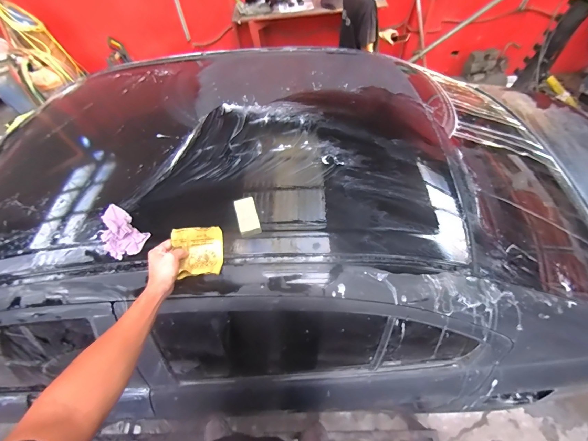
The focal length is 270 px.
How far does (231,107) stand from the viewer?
945 mm

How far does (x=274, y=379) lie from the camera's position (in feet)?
2.825

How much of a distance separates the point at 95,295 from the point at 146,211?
0.768 ft

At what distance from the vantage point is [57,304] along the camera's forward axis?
26.59 inches

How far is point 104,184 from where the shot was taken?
4.863ft

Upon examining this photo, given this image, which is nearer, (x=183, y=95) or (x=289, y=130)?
(x=289, y=130)

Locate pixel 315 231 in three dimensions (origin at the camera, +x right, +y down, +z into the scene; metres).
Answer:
(0.055, 0.028, 0.687)

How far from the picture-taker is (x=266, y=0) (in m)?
2.130

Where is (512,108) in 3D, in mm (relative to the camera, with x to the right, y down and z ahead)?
(1077, -552, 1334)

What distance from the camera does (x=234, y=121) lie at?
90.2 cm

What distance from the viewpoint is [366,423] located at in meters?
1.509

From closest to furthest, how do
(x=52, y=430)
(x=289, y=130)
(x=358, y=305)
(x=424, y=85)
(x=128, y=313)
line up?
(x=52, y=430), (x=128, y=313), (x=358, y=305), (x=289, y=130), (x=424, y=85)

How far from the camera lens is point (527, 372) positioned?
0.836m

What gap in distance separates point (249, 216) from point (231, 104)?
48.5 cm

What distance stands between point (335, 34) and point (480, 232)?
80.39 inches

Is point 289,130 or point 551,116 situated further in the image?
point 551,116

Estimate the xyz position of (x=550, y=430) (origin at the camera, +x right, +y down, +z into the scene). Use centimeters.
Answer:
(133.3, 109.3, 141.7)

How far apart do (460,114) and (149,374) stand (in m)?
1.425

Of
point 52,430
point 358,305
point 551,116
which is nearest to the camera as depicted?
point 52,430

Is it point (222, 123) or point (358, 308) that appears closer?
point (358, 308)

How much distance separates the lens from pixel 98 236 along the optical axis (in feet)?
2.332

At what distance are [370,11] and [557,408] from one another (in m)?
2.410

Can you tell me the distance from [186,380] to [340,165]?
0.818 metres
